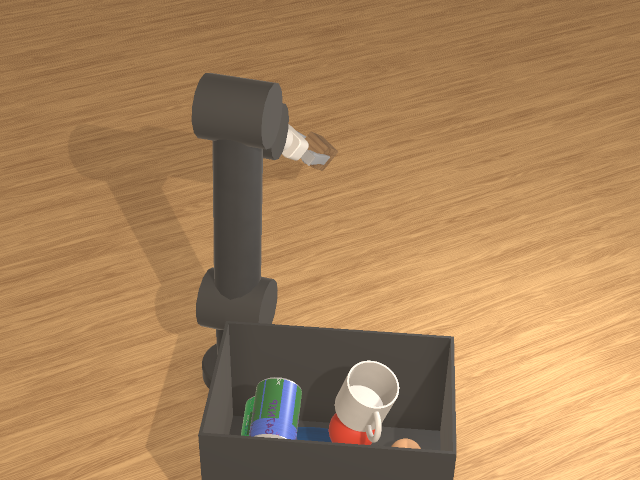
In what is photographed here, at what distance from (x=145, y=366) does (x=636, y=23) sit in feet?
6.676

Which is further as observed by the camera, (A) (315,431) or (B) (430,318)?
(B) (430,318)

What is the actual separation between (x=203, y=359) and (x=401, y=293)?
0.456 metres

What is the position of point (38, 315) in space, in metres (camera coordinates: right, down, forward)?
(-0.561, 0.151, 2.123)

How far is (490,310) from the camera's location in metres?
2.155

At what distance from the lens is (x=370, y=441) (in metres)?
1.724

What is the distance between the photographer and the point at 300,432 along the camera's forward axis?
1.862 m

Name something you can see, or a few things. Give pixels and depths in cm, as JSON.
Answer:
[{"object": "can", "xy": [276, 409], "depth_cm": 165.1}]

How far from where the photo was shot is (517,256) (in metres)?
2.304

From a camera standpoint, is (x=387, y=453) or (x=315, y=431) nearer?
(x=387, y=453)

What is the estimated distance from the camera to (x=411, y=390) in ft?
6.002

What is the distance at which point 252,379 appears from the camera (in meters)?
1.847

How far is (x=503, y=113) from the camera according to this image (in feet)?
9.226

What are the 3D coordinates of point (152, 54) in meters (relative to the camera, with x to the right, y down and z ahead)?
(-0.482, -0.534, 3.062)

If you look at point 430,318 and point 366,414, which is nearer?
point 366,414

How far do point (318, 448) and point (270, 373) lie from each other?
0.292 metres

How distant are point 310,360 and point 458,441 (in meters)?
0.303

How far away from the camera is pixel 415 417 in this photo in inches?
73.48
